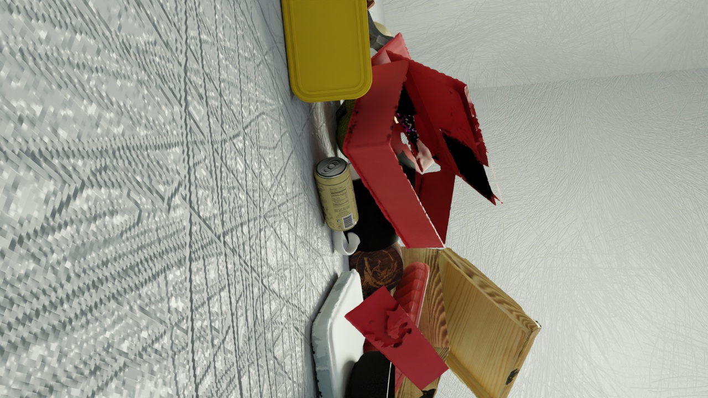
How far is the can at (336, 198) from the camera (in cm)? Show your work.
Edge pixels: (328, 157), (344, 231)
Real span ≈ 8.3 cm
Span in pixels = √((344 − 328)² + (231 − 157)²) = 76 px
Focal length ≈ 510 px
Depth = focal length × real span / span in pixels = 510 × 8.3 / 76 = 55.7 cm
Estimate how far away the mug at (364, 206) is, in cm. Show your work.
Edge pixels: (349, 165), (349, 255)
Real span ≈ 11.6 cm
Span in pixels = 255 − 165 = 90 px
Depth = focal length × real span / span in pixels = 510 × 11.6 / 90 = 65.7 cm
